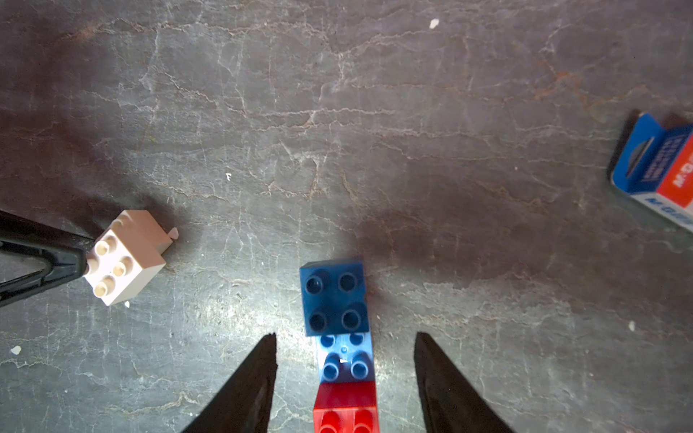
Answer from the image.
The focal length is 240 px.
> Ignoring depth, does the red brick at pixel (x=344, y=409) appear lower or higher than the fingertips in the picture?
The red brick at pixel (x=344, y=409) is lower in the picture.
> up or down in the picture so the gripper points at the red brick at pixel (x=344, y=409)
Go down.
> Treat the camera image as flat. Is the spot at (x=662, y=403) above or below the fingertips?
In the camera image, the spot at (x=662, y=403) is below the fingertips.
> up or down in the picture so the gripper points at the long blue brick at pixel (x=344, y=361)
Go down.
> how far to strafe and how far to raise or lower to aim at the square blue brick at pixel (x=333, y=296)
Adjust 0.2in to the left and 0.0in up.
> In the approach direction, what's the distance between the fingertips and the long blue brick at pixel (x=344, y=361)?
Approx. 0.9in.
